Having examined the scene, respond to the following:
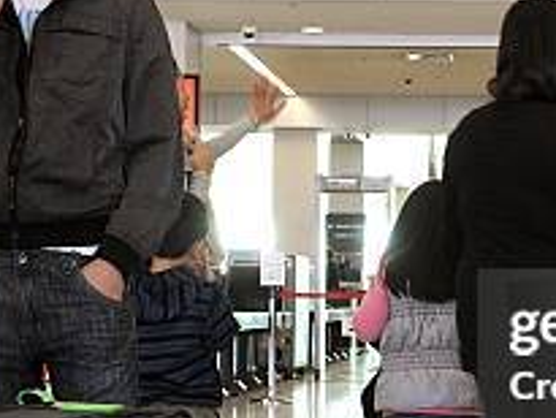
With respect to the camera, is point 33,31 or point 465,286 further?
point 465,286

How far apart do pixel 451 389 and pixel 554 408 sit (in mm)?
440

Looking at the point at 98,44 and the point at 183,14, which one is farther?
the point at 183,14

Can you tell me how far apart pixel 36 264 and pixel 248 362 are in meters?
11.9

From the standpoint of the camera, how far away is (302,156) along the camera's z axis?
66.5 ft

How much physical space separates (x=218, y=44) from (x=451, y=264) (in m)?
8.08

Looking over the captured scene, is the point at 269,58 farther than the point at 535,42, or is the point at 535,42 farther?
the point at 269,58

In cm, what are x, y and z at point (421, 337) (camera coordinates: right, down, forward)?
(39, 35, 452)

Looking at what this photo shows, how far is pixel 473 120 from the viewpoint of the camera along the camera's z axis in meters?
4.22

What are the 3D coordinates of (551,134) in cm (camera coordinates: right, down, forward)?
(67, -18, 406)

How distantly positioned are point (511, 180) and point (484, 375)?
605mm

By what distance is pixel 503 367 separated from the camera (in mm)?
4286

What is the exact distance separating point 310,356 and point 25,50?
12963 mm

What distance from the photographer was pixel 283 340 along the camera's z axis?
15505 mm

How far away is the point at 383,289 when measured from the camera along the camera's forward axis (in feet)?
15.6

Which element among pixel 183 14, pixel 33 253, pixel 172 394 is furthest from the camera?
pixel 183 14

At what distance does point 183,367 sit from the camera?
3568 millimetres

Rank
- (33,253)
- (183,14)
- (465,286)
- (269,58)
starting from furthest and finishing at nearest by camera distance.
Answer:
1. (269,58)
2. (183,14)
3. (465,286)
4. (33,253)

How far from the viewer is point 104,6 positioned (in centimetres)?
277

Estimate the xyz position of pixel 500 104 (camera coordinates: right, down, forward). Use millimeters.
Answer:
(557, -261, 4170)

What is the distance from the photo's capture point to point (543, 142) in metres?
4.06

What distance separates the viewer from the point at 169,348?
3.55 m

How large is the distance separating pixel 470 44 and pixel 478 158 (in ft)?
26.1
